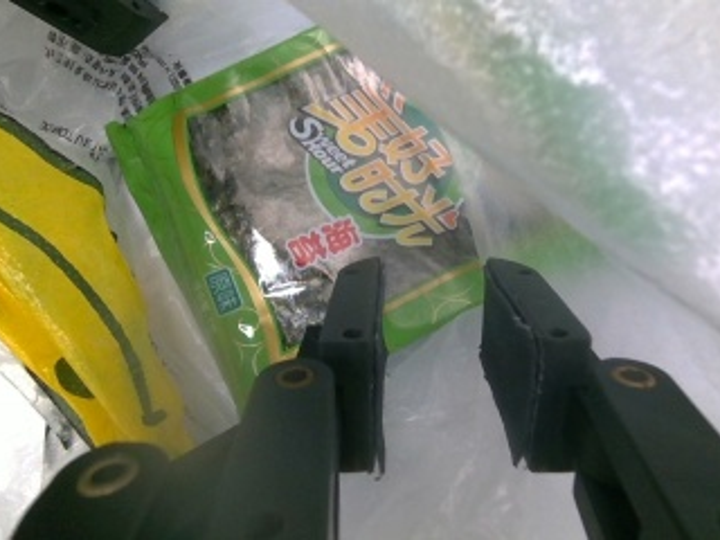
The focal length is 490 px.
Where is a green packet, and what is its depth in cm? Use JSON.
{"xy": [286, 163], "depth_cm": 15.1}
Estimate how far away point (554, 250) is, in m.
0.16
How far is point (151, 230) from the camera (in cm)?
15.2
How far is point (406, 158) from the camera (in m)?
0.15
